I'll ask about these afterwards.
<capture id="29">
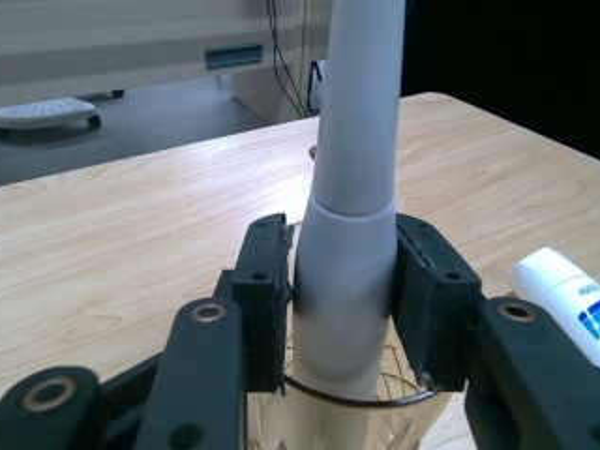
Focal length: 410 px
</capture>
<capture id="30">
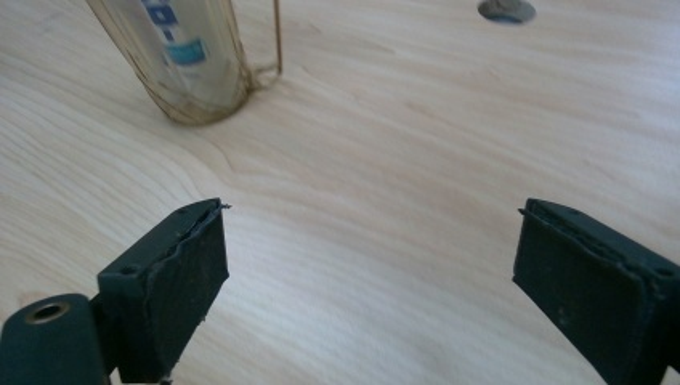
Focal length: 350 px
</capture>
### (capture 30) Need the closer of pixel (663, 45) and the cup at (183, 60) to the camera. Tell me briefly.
The nearer one is the cup at (183, 60).

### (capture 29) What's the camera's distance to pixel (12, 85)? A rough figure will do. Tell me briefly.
Depth: 1034mm.

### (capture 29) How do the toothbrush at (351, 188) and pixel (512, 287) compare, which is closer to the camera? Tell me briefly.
Going with the toothbrush at (351, 188).

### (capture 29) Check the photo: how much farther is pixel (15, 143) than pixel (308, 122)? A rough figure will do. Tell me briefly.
About 995mm further away.

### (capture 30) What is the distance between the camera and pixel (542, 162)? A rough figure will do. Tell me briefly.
It's roughly 211mm from the lens.

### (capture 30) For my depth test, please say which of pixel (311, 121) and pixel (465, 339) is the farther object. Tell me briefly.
My answer is pixel (311, 121).

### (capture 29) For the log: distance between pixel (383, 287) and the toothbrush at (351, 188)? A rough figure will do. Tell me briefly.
My estimate is 25mm.

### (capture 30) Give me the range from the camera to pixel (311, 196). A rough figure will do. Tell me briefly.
Estimated at 206mm.

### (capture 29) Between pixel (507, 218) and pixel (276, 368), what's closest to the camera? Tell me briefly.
That would be pixel (276, 368).

